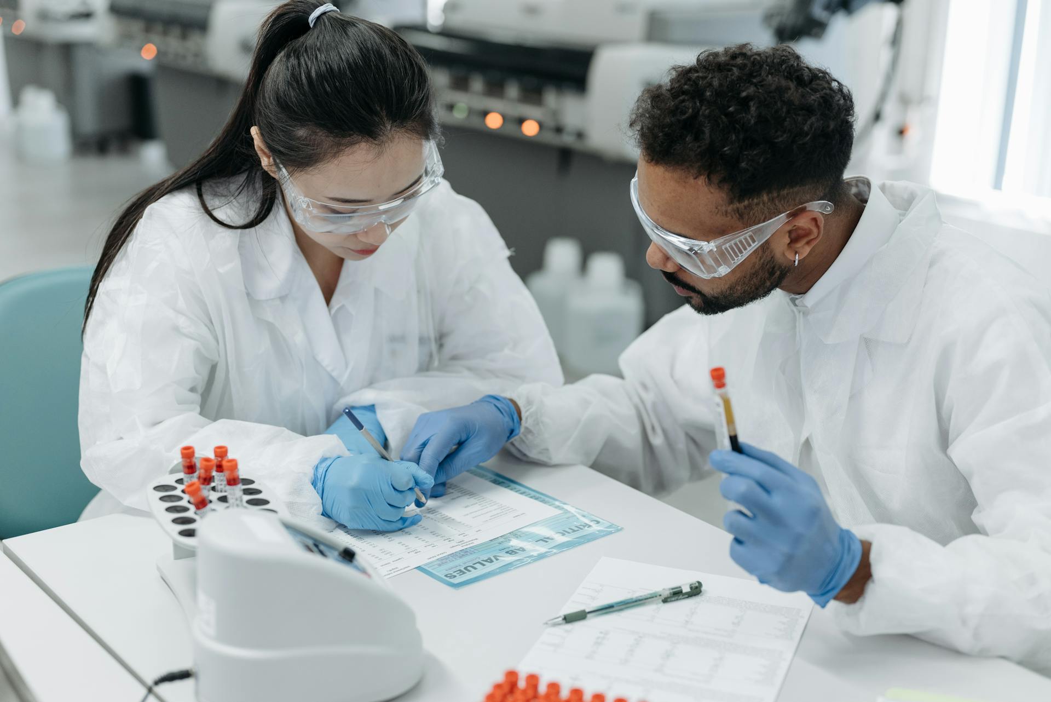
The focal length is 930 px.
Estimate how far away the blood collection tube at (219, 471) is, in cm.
101.9
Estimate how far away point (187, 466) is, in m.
1.048
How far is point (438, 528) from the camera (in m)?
1.206
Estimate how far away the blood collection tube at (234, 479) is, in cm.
100.8
